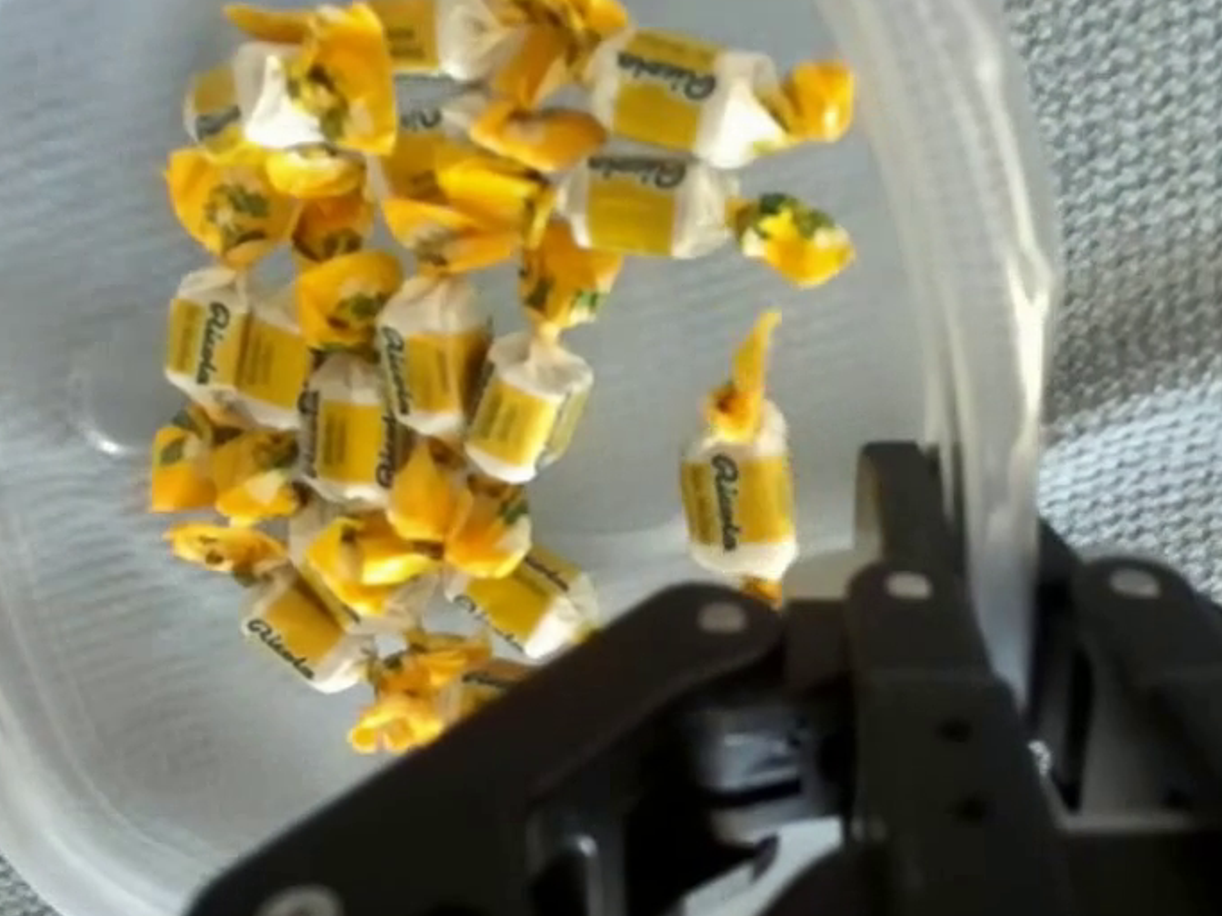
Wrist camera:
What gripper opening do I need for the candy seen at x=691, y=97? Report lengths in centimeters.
Around 1.5 centimeters
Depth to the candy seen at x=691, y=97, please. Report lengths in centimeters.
Around 17.9 centimeters
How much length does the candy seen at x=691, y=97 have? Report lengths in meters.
Around 0.036 meters
